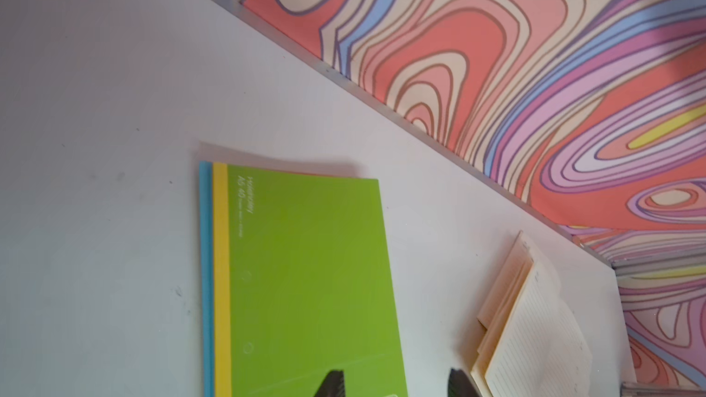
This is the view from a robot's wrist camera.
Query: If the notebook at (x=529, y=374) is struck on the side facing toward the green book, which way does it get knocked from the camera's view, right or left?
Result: Right
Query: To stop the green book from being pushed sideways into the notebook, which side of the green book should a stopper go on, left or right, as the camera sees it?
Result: Right
